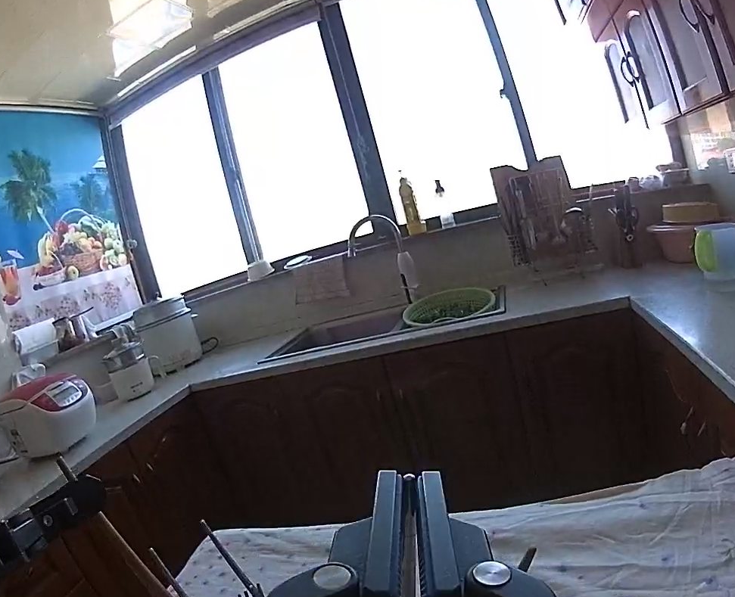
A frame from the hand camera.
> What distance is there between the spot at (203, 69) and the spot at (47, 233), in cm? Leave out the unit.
108.9
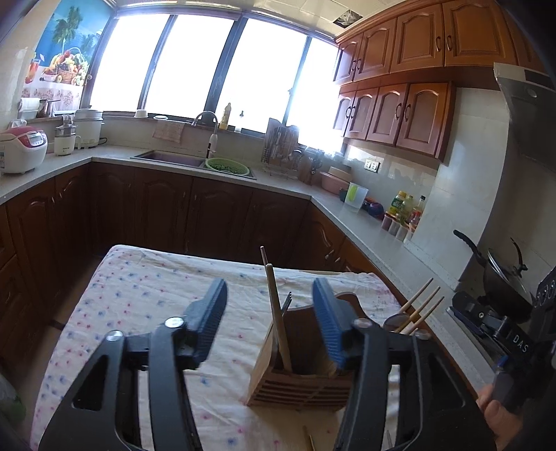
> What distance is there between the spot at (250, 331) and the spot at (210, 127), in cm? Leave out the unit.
157.1
